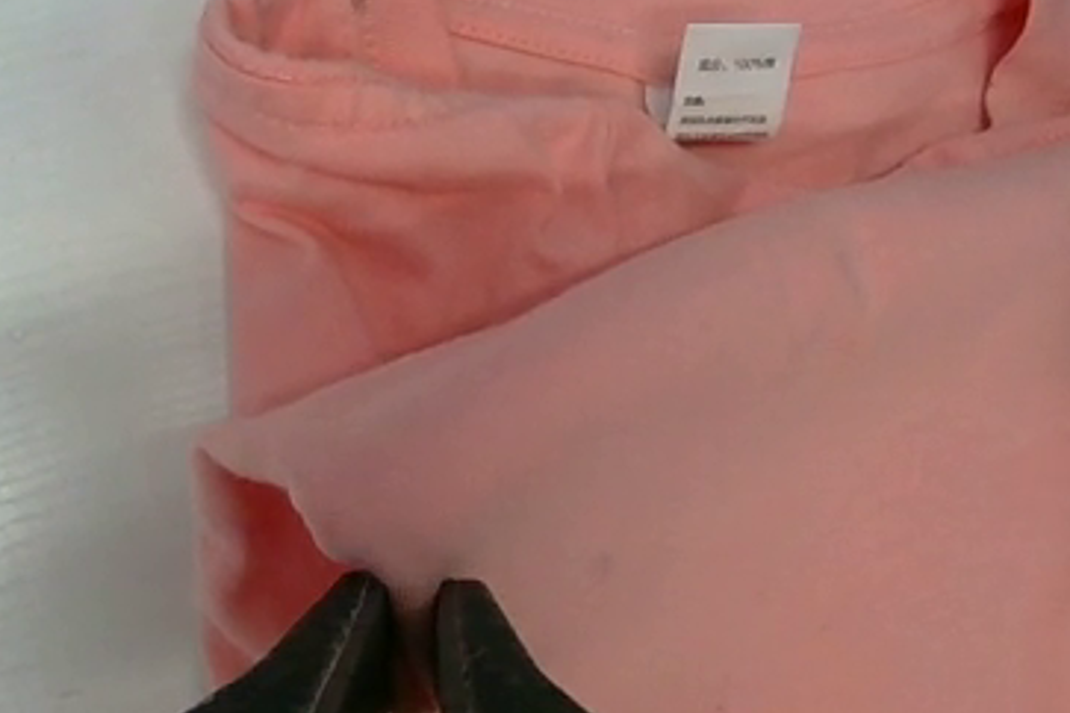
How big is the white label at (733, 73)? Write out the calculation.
Physical size ~ 2.3 cm
Opposite edges: (733, 25), (733, 139)
Size in pixels = 139 - 25 = 114 px
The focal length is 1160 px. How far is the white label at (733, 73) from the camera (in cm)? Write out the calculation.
Depth = focal length * physical size / size in pixels = 1160 * 2.3 / 114 = 23.4 cm
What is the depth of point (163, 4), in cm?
20.8
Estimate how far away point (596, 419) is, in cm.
19.2
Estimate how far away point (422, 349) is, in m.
0.21
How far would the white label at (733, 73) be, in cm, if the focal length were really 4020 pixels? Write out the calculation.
Depth = focal length * physical size / size in pixels = 4020 * 2.3 / 114 = 81.1 cm
